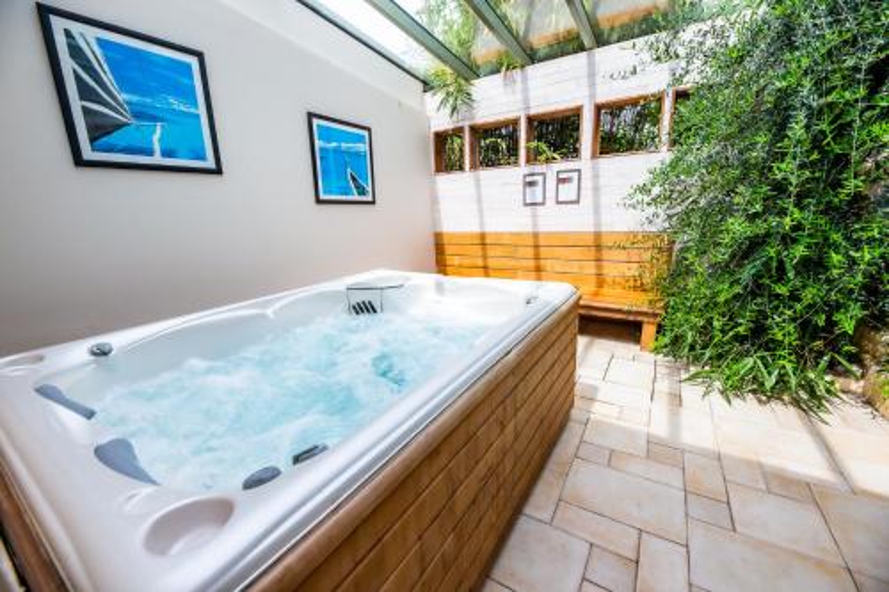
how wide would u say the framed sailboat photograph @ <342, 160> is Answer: 0.45 m
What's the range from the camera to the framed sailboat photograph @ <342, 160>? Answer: 3.09 m
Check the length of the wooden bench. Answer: 1.68 m
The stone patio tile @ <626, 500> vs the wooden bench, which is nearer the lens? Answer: The stone patio tile
